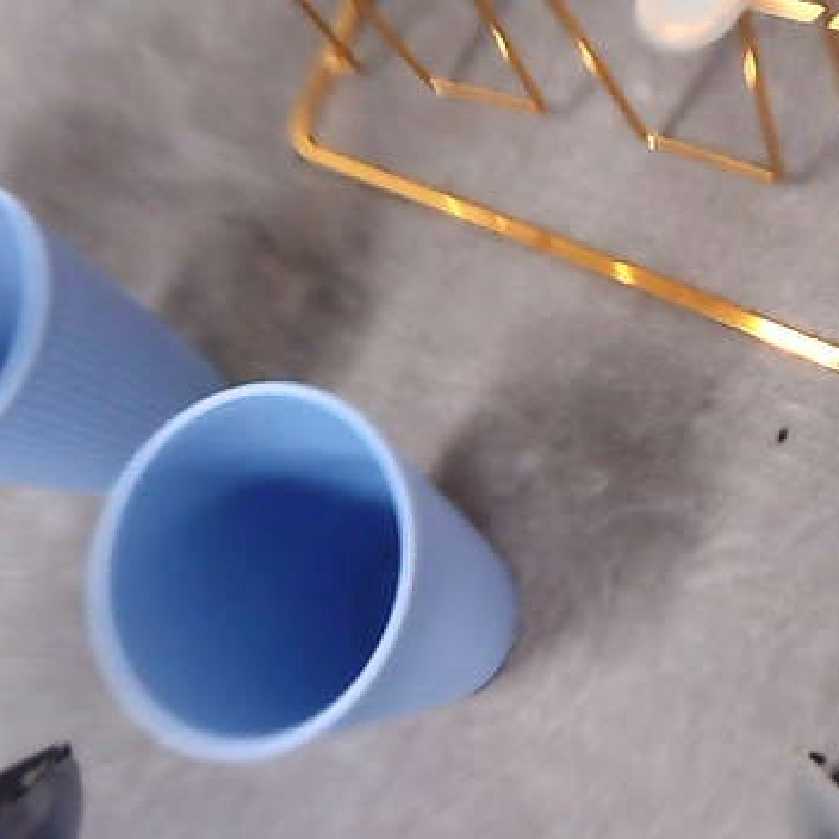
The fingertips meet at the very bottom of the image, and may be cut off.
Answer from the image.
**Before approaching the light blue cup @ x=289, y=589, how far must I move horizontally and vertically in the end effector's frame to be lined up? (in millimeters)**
Left by 49 millimetres; down by 47 millimetres.

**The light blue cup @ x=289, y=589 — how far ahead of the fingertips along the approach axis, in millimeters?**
About 185 millimetres.

